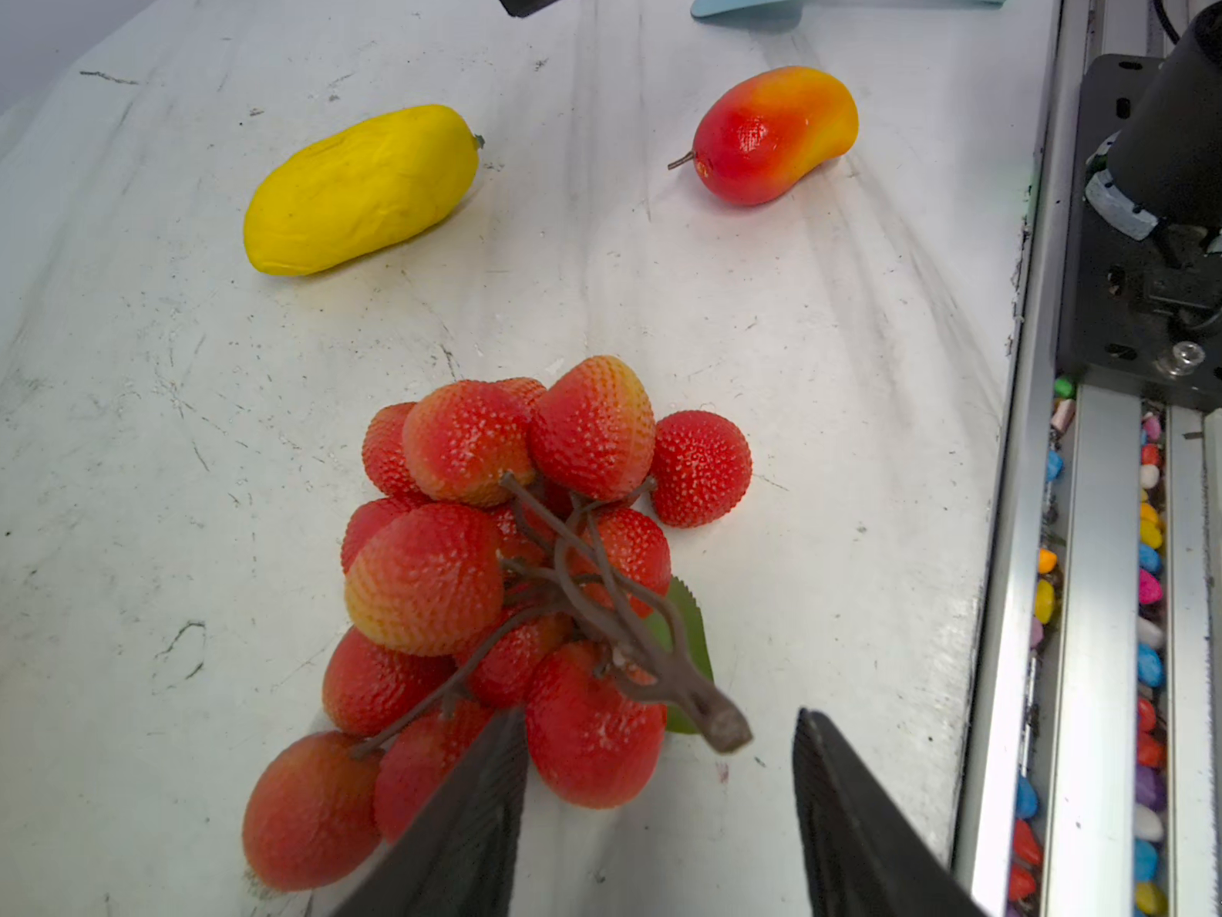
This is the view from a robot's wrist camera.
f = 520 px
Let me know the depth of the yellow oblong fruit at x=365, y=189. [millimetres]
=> Maybe 249 millimetres.
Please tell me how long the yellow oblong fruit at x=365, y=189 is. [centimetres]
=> close to 12.2 centimetres
